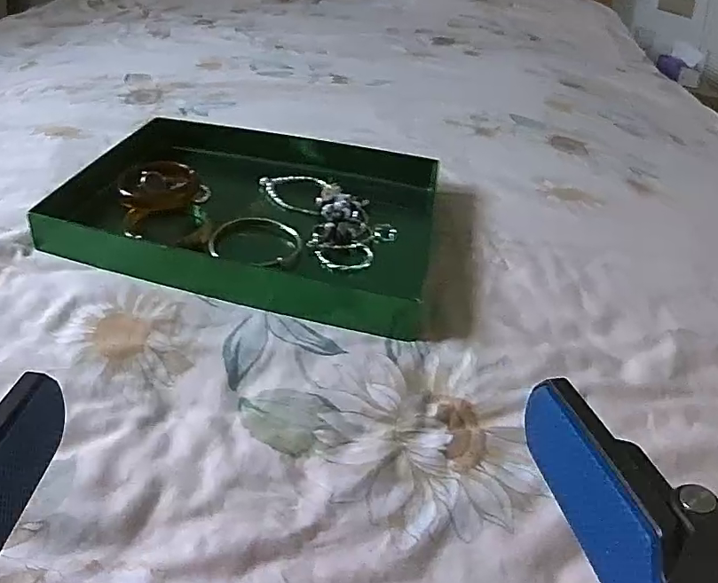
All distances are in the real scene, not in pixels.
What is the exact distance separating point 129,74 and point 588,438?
0.848 m

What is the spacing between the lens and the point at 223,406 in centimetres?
29.4

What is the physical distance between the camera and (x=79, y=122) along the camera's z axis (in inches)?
22.88

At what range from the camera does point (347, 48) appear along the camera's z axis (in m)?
0.972

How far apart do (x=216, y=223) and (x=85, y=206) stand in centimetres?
12.3

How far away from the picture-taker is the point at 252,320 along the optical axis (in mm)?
353

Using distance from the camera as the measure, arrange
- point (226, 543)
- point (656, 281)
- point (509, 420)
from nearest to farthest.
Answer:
1. point (226, 543)
2. point (509, 420)
3. point (656, 281)

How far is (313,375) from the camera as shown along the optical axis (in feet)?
1.054

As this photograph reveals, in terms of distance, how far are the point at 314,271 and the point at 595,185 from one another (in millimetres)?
354

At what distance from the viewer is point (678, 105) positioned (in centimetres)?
94.1

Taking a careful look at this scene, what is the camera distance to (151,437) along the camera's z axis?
26.9 centimetres

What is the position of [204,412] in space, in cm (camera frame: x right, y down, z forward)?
(-8.3, 6.8, 28.9)

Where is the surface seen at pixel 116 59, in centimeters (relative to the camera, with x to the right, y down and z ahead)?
(-42.0, -40.0, 82.6)

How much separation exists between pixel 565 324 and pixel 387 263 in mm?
143

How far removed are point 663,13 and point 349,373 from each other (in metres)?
2.139

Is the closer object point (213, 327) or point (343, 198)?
point (213, 327)

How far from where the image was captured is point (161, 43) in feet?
3.054

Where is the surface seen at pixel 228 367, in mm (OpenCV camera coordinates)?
(-76, 46, 319)

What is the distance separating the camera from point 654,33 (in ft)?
5.755

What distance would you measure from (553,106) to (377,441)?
68.9 centimetres

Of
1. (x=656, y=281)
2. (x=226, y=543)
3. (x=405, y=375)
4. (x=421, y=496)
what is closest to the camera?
(x=226, y=543)

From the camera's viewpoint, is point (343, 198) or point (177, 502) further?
point (343, 198)

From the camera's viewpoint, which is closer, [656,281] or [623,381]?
[623,381]
